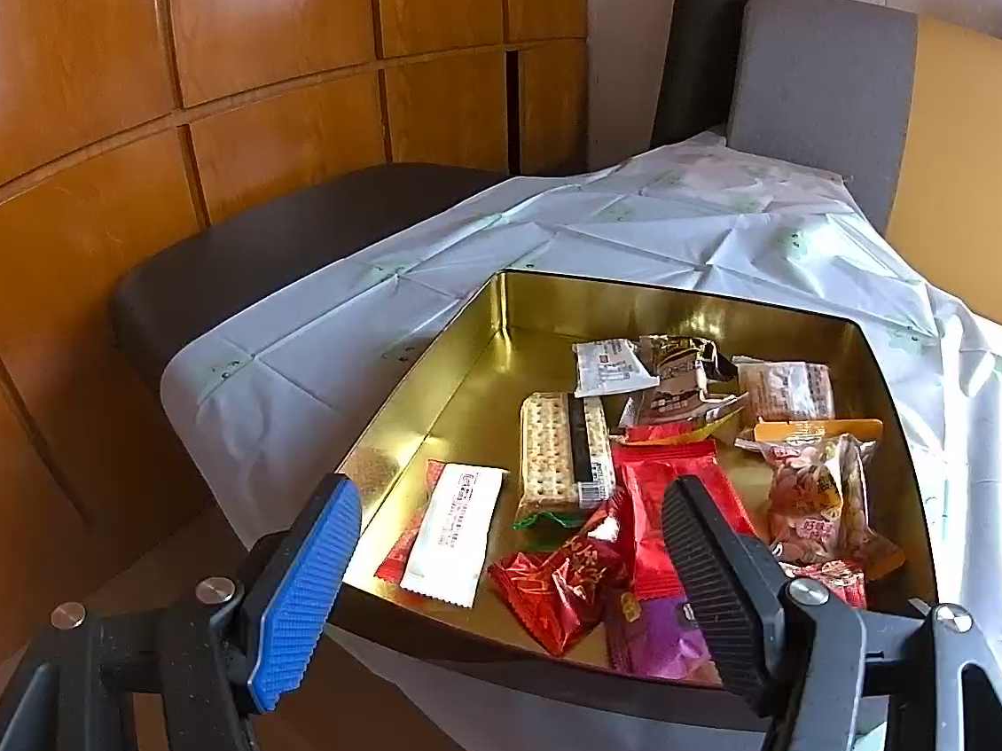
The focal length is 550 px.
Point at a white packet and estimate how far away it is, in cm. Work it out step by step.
Position in the image: (450, 549)
Edges: (423, 520), (487, 540)
Span in the image = √((487 - 423)² + (540 - 520)²) = 67 px
Real span ≈ 3.2 cm
Depth = focal length · real span / span in the image = 550 · 3.2 / 67 = 26.3 cm
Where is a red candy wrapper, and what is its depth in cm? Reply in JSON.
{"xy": [554, 592], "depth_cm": 21.3}
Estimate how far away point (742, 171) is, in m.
0.794
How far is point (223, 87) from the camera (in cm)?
65.3
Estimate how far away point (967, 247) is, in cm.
75.0
